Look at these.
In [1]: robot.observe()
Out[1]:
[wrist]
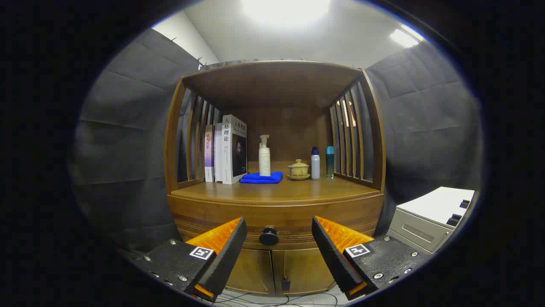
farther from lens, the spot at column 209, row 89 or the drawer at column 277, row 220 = the spot at column 209, row 89
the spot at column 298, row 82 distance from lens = 39.2cm
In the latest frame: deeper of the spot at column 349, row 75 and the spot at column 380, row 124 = the spot at column 349, row 75
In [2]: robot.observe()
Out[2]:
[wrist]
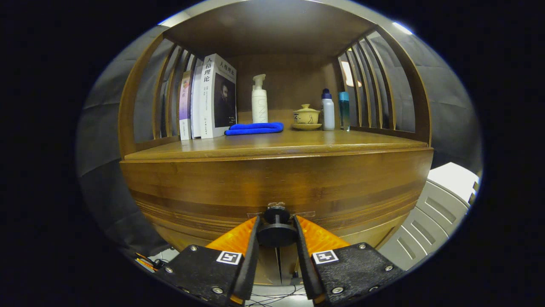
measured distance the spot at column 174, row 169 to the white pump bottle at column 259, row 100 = 29.9cm
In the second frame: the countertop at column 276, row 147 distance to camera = 13.0cm
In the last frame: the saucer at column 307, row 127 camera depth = 34.5cm
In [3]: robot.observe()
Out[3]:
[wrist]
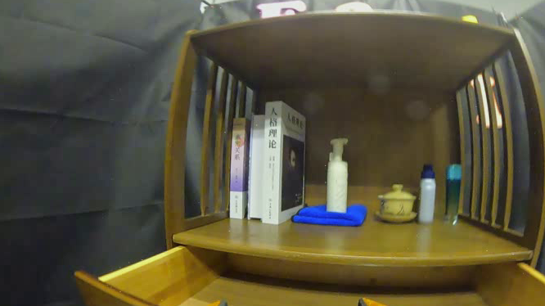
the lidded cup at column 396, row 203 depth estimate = 47.7cm
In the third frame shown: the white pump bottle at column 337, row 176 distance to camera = 54.0cm
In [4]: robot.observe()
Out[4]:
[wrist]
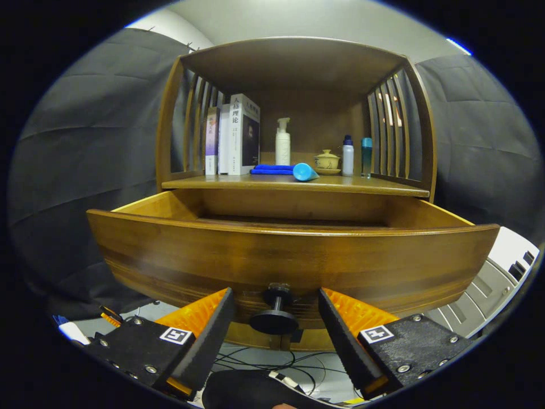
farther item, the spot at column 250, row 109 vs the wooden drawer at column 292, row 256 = the spot at column 250, row 109
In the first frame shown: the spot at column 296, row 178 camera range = 48.5cm
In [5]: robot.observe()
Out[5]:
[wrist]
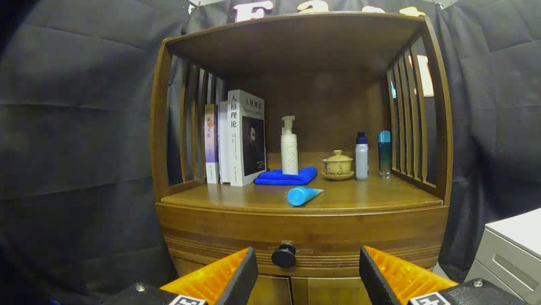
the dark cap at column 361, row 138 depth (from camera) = 53.6cm
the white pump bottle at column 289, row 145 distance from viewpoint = 58.6cm
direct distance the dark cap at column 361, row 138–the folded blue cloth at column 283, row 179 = 23.3cm
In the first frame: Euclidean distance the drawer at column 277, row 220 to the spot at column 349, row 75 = 47.0cm
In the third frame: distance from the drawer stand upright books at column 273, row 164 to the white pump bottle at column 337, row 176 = 14.0cm
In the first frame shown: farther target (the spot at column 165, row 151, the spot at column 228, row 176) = the spot at column 228, row 176
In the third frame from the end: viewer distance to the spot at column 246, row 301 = 35.3cm
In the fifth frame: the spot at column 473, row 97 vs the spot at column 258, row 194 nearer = the spot at column 258, row 194
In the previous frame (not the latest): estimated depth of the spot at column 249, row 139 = 50.8cm
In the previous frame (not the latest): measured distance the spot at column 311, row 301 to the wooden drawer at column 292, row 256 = 5.8cm
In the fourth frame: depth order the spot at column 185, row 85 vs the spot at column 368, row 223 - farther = the spot at column 185, row 85
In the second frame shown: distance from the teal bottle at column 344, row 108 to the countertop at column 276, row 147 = 35.5cm
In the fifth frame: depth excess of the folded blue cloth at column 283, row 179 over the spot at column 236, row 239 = 18.9cm
